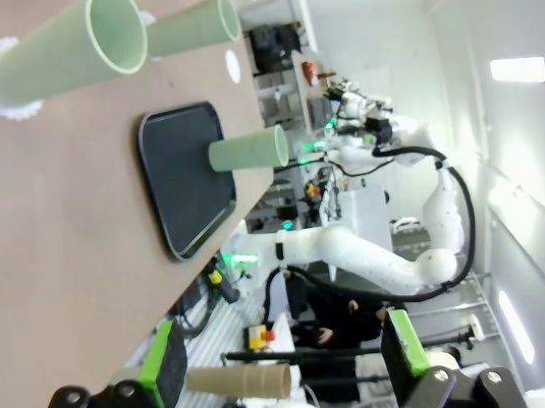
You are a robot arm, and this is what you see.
Let me know the depth of the surface at column 268, row 37. I'd estimate 3.36 m.
Measured from the camera, is the surface at column 3, row 348 farther than the surface at column 387, row 3? Return a boolean. false
farther from camera: the surface at column 195, row 43 or the surface at column 511, row 42? The surface at column 511, row 42 is further away.
Could you tell me how far apart the surface at column 268, row 37 and the surface at column 3, row 348 really are? About 3.56 m apart.
depth from camera for the surface at column 170, row 312 Estimated at 0.82 m.
i need the depth for the surface at column 407, row 42 That's 4.75 m.
I need the actual distance from the surface at column 407, row 42 to the surface at column 387, row 3, not the on-screen one. I get 0.64 m.
